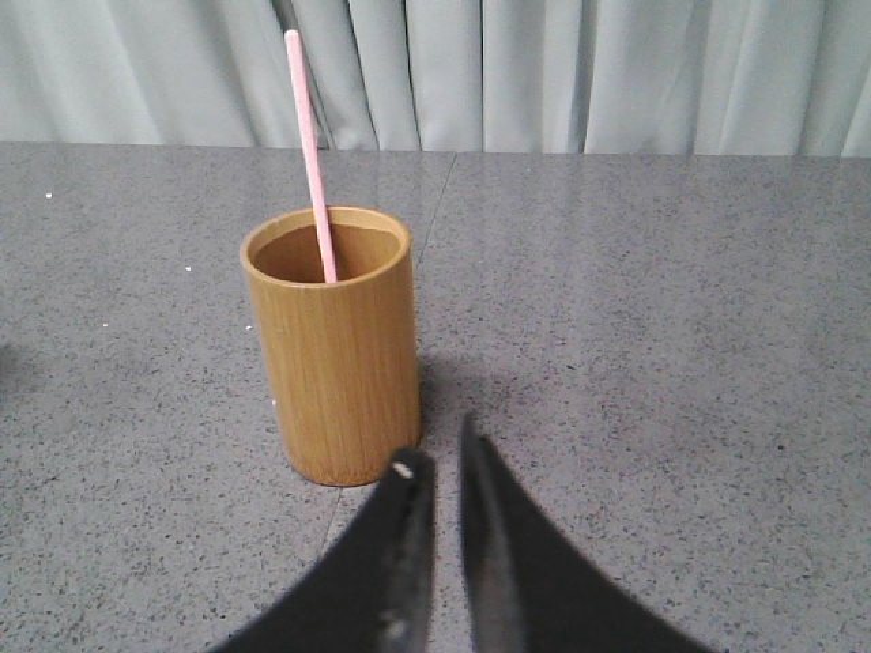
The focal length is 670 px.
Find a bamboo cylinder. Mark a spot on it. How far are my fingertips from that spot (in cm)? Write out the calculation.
Where the fingertips would meet: at (448, 494), depth ≈ 11.7 cm
Bamboo cylinder: at (336, 340), depth ≈ 30.8 cm
Ahead = object depth - fingertip depth = 30.8 - 11.7 = 19.1 cm
Right of the fingertips ≈ -4.6 cm
Down from the fingertips ≈ -1.8 cm
Total distance = √(ahead² + right² + down²) = √(19.1² + (-4.6)² + (-1.8)²) = 19.7 cm
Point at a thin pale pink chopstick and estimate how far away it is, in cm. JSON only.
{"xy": [291, 37], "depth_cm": 30.5}
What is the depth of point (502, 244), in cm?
57.4
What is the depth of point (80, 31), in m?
0.745
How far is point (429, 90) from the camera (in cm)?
71.1
